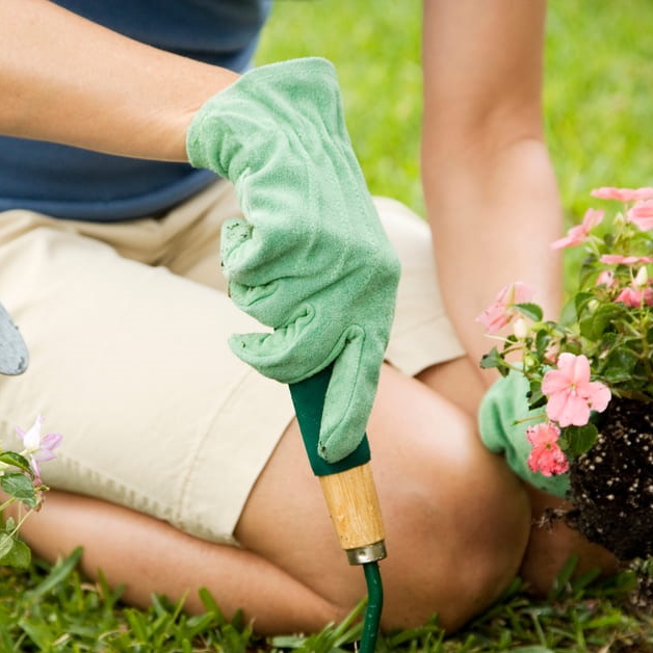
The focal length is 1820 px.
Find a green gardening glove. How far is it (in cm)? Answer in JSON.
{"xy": [303, 238], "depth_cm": 87.7}
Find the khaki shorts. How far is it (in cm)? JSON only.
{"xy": [88, 345], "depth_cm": 109.5}
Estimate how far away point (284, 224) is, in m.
0.87
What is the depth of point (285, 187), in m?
0.89
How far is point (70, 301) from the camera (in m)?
1.11
